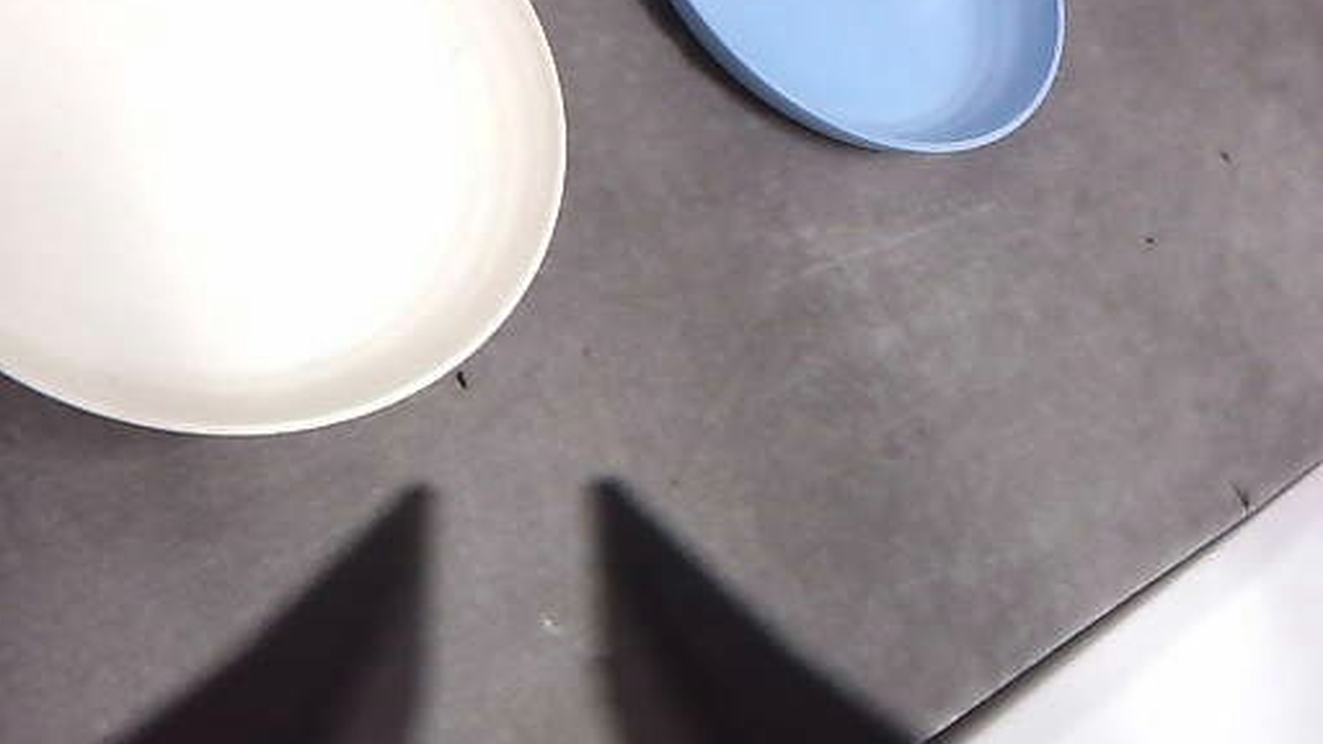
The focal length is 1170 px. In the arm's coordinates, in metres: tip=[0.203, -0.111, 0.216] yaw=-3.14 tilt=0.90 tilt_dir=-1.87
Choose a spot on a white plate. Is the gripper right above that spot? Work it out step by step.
White plate: at (187, 102)
Going straight down, the gripper lands at: (240, 716)
Error right in the image ~ -0.035 m
Error up in the image ~ 0.163 m
Image right, in the arm's axes = (cos(yaw), sin(yaw)) = (cos(-3.14), sin(-3.14)) = (-1.000, -0.002)
Image up, in the arm's axes = (-sin(yaw), cos(yaw)) = (0.002, -1.000)
Move = error right * image right + error up * image up = -0.035 * (-1.000, -0.002) + 0.163 * (0.002, -1.000) = (0.035, -0.163) m
Goal = tip + move = (0.203, -0.111) + (0.035, -0.163) = (0.238, -0.274) m
Distance to move = sqrt(0.035**2 + (-0.163)**2) = 0.167 m
Lined up (within 0.02 m)? 0.167 >= 0.02, so no
